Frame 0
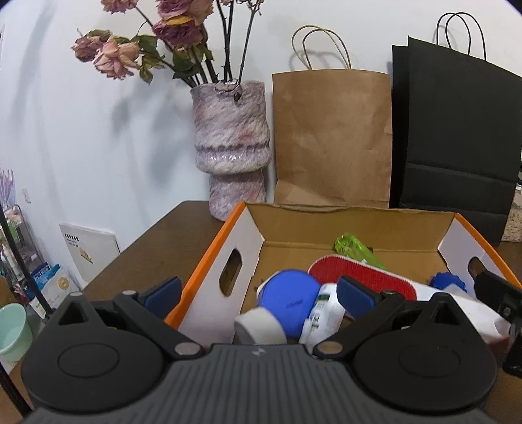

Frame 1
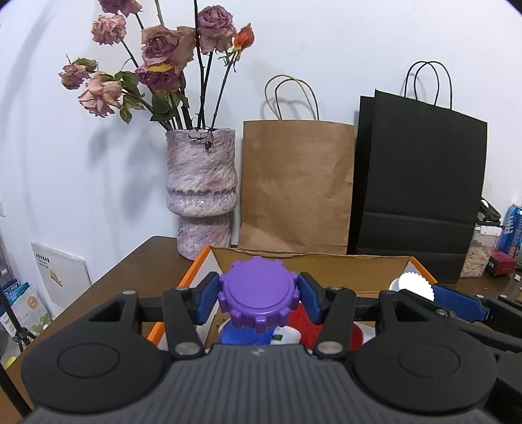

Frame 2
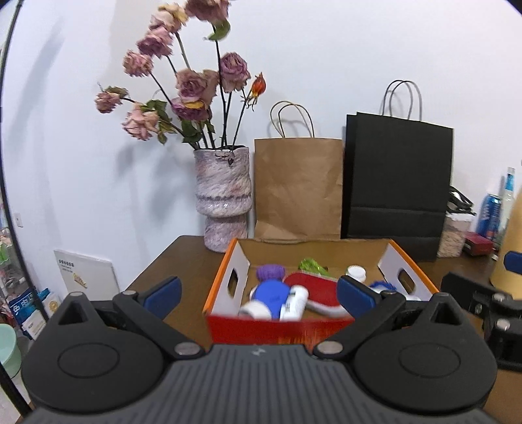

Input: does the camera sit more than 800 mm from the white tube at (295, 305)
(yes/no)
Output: No
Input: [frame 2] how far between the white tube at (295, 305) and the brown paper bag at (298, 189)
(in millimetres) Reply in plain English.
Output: Around 286 mm.
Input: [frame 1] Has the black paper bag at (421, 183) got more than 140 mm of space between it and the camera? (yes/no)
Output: Yes
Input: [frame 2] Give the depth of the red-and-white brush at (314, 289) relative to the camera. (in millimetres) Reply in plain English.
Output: Estimated at 355 mm.
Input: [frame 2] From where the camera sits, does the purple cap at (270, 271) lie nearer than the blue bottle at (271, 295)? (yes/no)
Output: No
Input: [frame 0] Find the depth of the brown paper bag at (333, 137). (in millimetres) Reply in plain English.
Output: 364 mm from the camera.
